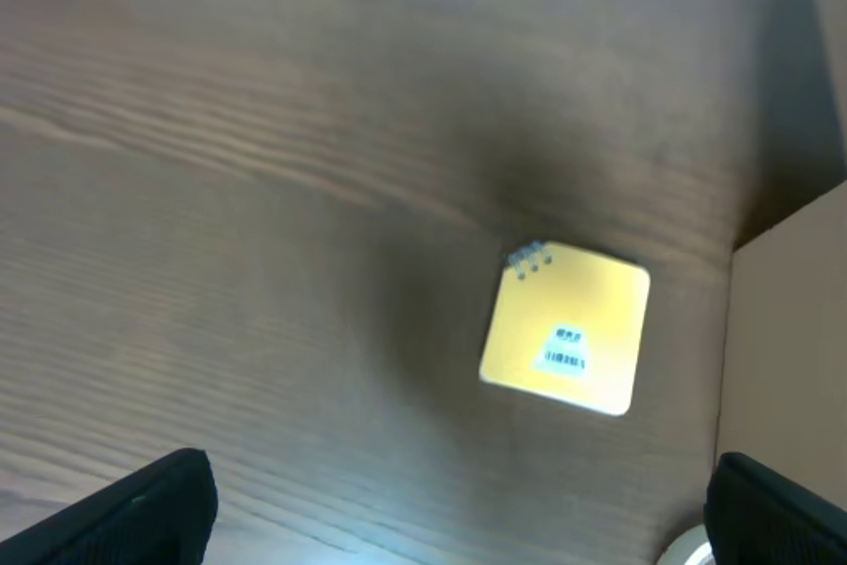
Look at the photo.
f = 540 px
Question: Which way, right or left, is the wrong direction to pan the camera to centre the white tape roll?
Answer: left

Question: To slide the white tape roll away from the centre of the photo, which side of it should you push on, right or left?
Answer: left

